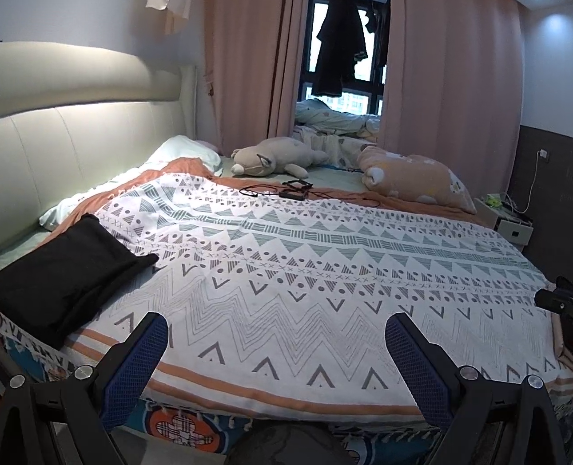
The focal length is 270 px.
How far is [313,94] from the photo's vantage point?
79.65 inches

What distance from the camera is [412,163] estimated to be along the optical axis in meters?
1.305

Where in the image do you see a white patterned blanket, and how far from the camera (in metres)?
(317, 274), 0.605 metres

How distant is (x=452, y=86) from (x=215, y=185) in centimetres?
173.4

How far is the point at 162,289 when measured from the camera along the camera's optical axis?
476 millimetres

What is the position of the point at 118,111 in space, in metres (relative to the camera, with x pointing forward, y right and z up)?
(0.995, -0.758, 0.560)

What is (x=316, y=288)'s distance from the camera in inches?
21.95

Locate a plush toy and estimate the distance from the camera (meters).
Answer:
(273, 159), 1.410 meters

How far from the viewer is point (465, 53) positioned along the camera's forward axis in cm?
134.5

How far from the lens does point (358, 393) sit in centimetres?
33.1

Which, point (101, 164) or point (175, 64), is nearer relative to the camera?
point (101, 164)

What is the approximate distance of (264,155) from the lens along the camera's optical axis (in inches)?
54.64

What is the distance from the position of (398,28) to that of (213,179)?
62.09 inches

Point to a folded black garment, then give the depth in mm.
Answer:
[69, 274], 389 mm

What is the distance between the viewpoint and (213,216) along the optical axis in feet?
2.767

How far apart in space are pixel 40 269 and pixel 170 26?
1.707 meters

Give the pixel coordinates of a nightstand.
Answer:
[513,226]

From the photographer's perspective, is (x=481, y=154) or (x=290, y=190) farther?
(x=481, y=154)

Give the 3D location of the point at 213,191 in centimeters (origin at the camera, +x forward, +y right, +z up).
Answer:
(106.3, -28.9, 16.3)

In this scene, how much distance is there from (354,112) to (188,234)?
7.613 feet

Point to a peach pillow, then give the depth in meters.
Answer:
(415, 177), 1.250 meters

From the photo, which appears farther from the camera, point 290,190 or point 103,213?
point 290,190

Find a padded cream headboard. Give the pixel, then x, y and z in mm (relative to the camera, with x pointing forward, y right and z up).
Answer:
[51,141], at (622, -774, 309)
